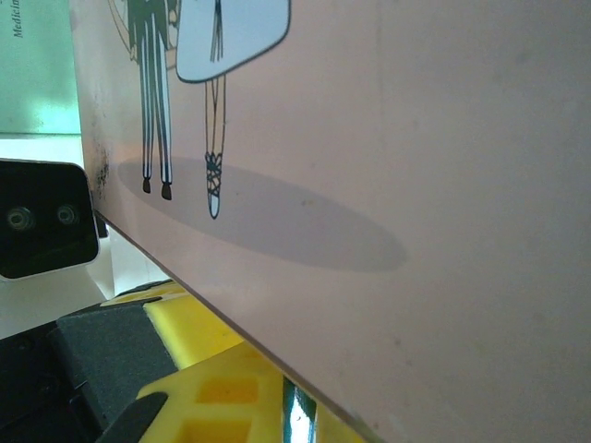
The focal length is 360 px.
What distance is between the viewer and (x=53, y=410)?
4.28 inches

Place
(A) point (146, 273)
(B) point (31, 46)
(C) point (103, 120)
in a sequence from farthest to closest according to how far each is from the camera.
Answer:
1. (A) point (146, 273)
2. (B) point (31, 46)
3. (C) point (103, 120)

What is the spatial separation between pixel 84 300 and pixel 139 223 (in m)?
0.063

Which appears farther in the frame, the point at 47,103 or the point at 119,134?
the point at 47,103

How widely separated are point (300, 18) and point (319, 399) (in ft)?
0.162

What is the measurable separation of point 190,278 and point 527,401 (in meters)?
0.064

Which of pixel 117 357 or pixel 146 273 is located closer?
pixel 117 357

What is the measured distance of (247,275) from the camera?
6.1cm

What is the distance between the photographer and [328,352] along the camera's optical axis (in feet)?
0.155

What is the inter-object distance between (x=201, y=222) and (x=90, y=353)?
6.7 centimetres

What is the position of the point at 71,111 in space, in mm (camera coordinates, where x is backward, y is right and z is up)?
(-393, -243, 121)

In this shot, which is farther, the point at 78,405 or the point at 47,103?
the point at 47,103

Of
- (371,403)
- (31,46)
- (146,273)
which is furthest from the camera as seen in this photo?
(146,273)

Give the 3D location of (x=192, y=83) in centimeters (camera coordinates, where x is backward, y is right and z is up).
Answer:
(-6.6, -1.9, 2.5)

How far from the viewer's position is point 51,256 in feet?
0.437

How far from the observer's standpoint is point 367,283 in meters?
0.041

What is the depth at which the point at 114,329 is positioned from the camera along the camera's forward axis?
9.9cm

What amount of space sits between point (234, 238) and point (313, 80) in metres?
0.030

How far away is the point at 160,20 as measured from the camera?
0.075m

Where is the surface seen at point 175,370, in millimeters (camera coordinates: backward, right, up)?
(-91, -30, -38)

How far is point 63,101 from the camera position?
1.257 feet

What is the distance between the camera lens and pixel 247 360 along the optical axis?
6.8cm
